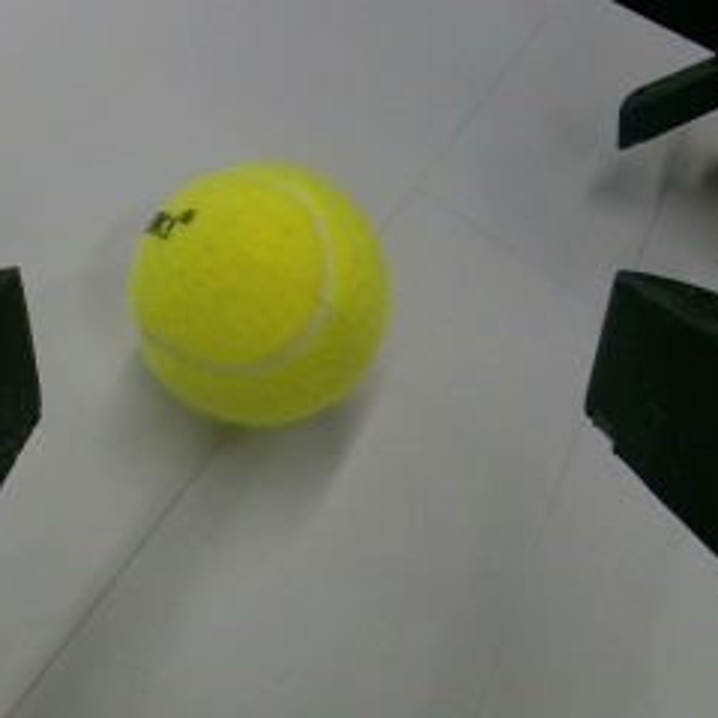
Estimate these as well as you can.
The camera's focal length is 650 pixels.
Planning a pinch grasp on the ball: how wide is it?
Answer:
0.062 m.
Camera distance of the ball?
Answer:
0.139 m.
